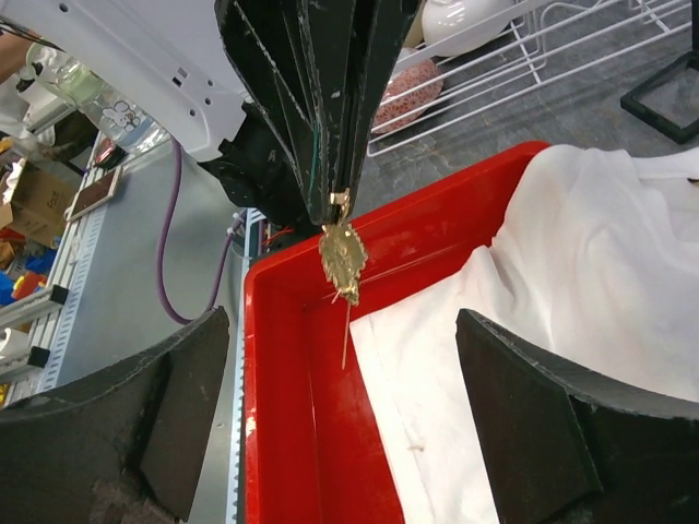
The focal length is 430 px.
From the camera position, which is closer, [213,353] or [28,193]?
[213,353]

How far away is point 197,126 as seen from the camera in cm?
38.3

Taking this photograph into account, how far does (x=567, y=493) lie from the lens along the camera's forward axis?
7.7cm

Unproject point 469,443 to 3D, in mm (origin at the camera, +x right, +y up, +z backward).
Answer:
(92, -136, -321)

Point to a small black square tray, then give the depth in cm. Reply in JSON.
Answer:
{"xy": [668, 100], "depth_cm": 37.2}

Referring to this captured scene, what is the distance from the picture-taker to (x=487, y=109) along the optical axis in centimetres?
47.0

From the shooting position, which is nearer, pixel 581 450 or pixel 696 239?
pixel 581 450

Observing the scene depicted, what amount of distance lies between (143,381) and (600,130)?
0.438 m

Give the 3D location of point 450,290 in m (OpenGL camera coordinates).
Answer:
(0.092, -0.025, -0.381)

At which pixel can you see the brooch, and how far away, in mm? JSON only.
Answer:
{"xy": [344, 260], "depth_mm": 160}

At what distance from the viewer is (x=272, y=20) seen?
0.469 ft

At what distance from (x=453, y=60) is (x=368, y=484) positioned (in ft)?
1.565

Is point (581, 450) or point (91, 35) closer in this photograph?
point (581, 450)

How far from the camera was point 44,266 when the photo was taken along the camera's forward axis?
8.164 feet

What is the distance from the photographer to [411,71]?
474mm

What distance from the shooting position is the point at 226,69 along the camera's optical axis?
39.8cm

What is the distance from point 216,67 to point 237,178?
0.338 ft

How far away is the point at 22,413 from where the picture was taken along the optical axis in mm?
67

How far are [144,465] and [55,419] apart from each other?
0.102ft
